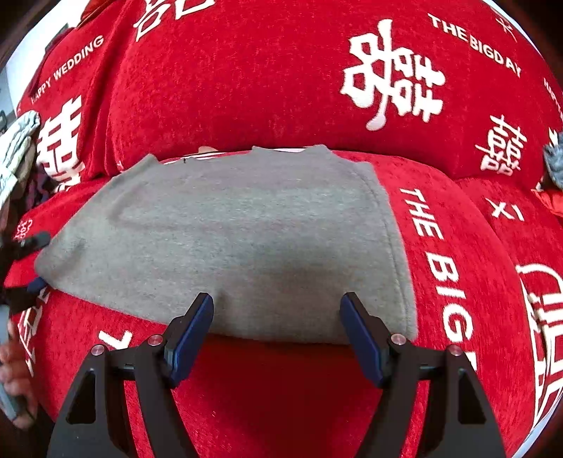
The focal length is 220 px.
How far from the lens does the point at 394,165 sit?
0.31 m

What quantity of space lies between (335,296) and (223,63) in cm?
35.5

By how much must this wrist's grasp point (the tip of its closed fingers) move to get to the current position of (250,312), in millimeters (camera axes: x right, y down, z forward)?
(-18, 11, 9)

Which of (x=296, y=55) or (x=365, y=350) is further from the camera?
(x=296, y=55)

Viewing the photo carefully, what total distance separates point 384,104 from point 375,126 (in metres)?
0.04

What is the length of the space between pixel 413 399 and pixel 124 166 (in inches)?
23.42

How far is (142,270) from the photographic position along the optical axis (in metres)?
0.17

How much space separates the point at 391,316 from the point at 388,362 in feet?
0.21

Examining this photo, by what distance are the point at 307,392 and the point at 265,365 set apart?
0.03m

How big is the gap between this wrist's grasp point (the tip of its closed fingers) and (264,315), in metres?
0.02

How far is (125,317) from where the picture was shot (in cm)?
14.2

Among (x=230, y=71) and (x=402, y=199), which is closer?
(x=402, y=199)

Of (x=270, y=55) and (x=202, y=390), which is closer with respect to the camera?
(x=202, y=390)

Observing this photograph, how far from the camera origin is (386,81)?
9.18 inches

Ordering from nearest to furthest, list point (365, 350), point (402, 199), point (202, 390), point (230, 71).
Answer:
point (365, 350)
point (202, 390)
point (402, 199)
point (230, 71)

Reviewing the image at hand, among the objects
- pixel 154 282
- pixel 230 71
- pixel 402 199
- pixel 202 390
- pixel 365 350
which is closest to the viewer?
pixel 365 350

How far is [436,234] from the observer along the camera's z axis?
0.18m

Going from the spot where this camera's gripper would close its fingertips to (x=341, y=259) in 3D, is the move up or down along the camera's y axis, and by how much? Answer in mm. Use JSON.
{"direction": "up", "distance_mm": 22}

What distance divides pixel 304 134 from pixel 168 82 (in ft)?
0.86

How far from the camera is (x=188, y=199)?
228 mm

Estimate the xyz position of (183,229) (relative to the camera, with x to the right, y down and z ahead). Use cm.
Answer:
(-8.9, -1.0, 19.5)

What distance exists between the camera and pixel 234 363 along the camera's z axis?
0.388ft

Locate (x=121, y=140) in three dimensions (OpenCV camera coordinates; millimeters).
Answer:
(-339, -219, 347)

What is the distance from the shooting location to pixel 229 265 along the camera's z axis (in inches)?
6.46

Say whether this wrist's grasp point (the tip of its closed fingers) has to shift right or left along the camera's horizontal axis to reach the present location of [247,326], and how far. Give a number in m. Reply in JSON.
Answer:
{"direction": "left", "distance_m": 0.019}

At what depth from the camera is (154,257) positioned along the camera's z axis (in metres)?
0.18

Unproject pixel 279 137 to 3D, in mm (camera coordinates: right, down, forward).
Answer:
(5, -174, 340)
